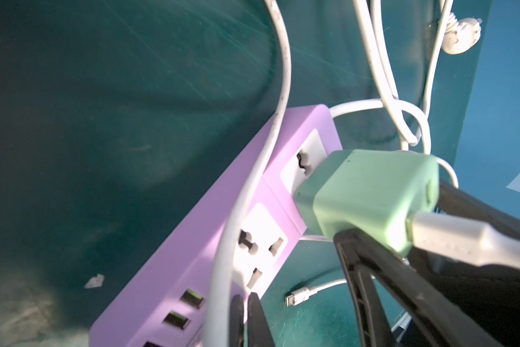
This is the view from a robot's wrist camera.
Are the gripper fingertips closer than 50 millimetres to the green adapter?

no

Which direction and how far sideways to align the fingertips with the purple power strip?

Best guess: 46 millimetres to the left.

